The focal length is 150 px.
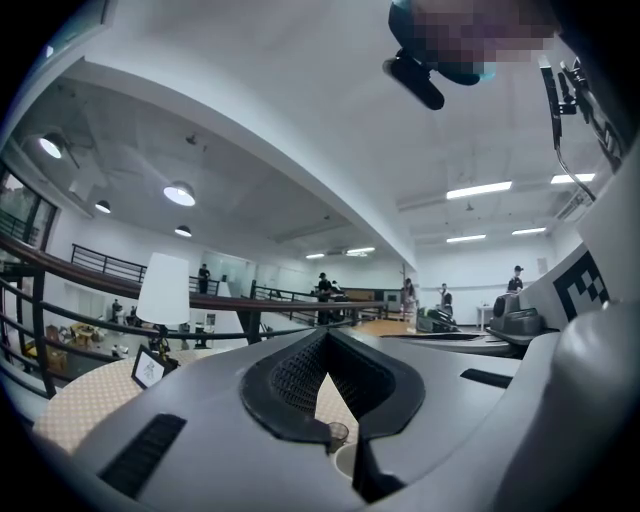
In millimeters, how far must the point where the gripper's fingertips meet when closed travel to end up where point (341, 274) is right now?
5762

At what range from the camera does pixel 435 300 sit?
4387 mm

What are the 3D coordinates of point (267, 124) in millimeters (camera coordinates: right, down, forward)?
(-454, -1054, 963)

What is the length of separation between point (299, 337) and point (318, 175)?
1.52 m

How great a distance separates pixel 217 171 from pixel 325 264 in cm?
458.8

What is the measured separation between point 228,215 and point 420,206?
18.187 feet

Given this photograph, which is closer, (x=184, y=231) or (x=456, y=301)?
(x=184, y=231)

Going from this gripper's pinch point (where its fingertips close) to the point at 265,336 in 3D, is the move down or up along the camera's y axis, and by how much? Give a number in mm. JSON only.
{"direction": "down", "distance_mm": 499}

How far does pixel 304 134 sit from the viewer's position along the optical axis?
1294 mm

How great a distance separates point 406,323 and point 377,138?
279.5 cm

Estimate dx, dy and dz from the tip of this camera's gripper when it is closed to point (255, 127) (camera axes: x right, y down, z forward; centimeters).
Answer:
(-51.4, -100.0, 76.6)

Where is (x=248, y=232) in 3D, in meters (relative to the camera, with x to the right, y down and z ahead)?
(-2.700, -0.787, 5.097)

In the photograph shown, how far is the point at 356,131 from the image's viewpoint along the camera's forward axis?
199.5 cm

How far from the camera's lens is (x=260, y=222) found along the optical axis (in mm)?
4729

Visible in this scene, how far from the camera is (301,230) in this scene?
512.1 cm

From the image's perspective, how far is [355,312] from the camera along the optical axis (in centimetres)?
176.2

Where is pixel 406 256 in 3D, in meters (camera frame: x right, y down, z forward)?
(2.274, 0.060, 3.852)

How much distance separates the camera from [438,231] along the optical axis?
4359 millimetres

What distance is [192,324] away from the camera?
11.937 ft

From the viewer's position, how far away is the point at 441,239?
453.7 cm

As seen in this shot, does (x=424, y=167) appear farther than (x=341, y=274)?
No

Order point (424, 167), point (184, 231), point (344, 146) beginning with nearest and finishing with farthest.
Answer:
point (344, 146)
point (424, 167)
point (184, 231)

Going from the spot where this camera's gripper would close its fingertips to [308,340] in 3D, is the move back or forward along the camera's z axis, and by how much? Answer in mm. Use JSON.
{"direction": "back", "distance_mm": 23}

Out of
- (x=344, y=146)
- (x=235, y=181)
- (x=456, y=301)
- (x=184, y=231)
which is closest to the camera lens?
(x=344, y=146)

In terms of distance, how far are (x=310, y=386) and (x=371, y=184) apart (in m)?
2.92

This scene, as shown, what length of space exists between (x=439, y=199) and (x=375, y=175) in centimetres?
174.9
